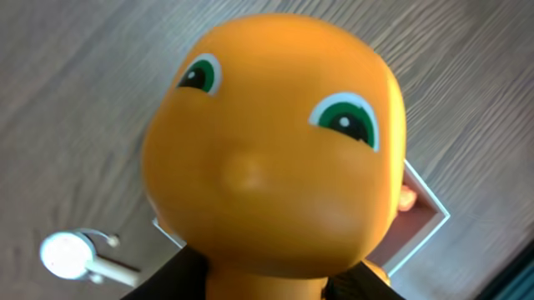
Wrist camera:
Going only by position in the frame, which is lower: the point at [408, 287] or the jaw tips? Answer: the point at [408, 287]
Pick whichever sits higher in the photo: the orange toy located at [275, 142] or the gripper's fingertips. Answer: the orange toy located at [275, 142]
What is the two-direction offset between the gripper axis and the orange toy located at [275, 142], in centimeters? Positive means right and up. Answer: 0.2, 4.7
